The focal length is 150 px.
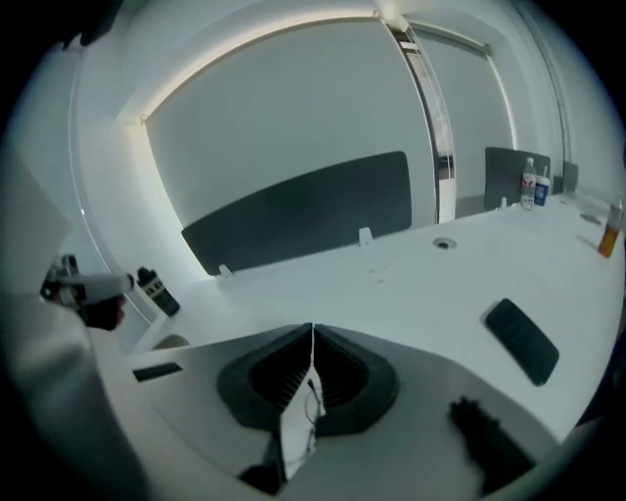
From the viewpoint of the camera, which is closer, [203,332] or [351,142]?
[203,332]

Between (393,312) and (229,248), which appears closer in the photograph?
(393,312)

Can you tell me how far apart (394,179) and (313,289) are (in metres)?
0.367

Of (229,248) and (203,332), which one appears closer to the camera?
(203,332)

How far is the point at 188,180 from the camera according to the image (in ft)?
1.706

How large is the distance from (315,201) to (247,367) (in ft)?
1.299

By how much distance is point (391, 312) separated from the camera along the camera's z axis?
9.39 inches

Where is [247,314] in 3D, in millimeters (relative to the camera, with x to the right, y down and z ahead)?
(-172, 163, 338)

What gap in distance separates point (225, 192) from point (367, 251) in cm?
61.3

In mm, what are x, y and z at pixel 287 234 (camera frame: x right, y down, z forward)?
(-89, -51, 454)

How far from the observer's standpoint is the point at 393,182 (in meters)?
0.359

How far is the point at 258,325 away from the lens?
0.299 meters

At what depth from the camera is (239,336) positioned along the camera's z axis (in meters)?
0.283

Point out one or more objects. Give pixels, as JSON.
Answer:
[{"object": "glasses case", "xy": [520, 340]}]

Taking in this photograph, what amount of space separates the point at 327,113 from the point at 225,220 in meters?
0.522

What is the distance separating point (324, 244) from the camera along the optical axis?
46.8 centimetres

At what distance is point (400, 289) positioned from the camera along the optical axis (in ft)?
0.899

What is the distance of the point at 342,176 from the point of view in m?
0.362
